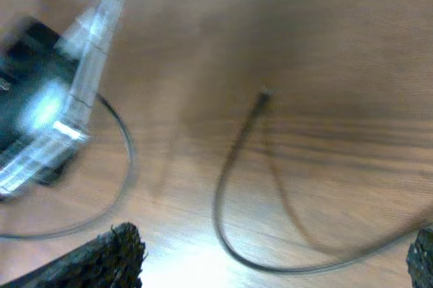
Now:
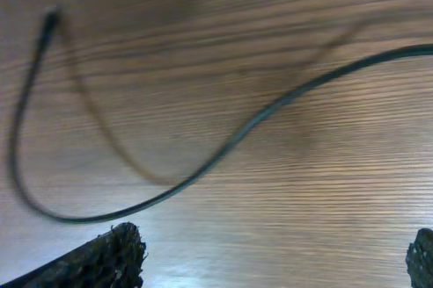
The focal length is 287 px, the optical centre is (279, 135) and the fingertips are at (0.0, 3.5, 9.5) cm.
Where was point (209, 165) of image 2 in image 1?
[374, 251]
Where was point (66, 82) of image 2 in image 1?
[260, 145]
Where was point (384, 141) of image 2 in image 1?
out of view
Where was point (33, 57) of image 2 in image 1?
[242, 120]
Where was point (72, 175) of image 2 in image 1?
[245, 218]
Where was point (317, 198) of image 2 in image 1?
out of view
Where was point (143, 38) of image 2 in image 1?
[334, 125]
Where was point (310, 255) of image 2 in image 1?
out of view
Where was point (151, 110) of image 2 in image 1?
[328, 186]
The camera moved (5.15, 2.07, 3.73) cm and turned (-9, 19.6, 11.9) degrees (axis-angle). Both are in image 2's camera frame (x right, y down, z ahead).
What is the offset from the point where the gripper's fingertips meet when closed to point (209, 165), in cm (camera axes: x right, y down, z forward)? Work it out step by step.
In image 1: (374, 251)
Lens distortion: small
Corrected for the turn = (374, 251) rotated by (9, -19.6, -11.9) degrees = (286, 186)
Disparity in x = 286 - 209 = 77 px
Pixels from centre = 286 - 279 = 7 px
Depth = (focal length * move right - pixels from centre * move ahead) / disparity = (287 * 5.15 - 7 * 3.73) / 77 = (1478.05 - 26.11) / 77 = 1451.94 / 77 = 18.9 cm
Right of the camera = (x - centre x) * depth / focal length = (209 - 279) * 18.9 / 287 = -4.6 cm
Down from the camera = (y - centre y) * depth / focal length = (165 - 135) * 18.9 / 287 = 2.0 cm
Offset = (right, down, depth) - fingertips = (-4.6, 2.0, 18.9) - (0.0, 3.5, 9.5) = (-4.6, -1.5, 9.4) cm
Between the fingers? no
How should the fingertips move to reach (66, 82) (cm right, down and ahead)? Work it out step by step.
In image 1: (260, 145)
Lens distortion: small
Corrected for the turn = (260, 145) rotated by (9, -19.6, -11.9) degrees = (153, 114)
Disparity in x = 153 - 66 = 87 px
Pixels from centre = 153 - 279 = -126 px
Depth = (focal length * move right - pixels from centre * move ahead) / disparity = (287 * 5.15 - (-126) * 3.73) / 87 = (1478.05 - (-469.98)) / 87 = 1948.03 / 87 = 22.4 cm
Right of the camera ≈ -16.9 cm
Down from the camera ≈ -4.2 cm
Offset = (right, down, depth) - fingertips = (-16.9, -4.2, 22.4) - (0.0, 3.5, 9.5) = (-16.9, -7.7, 12.9) cm
Between the fingers? no
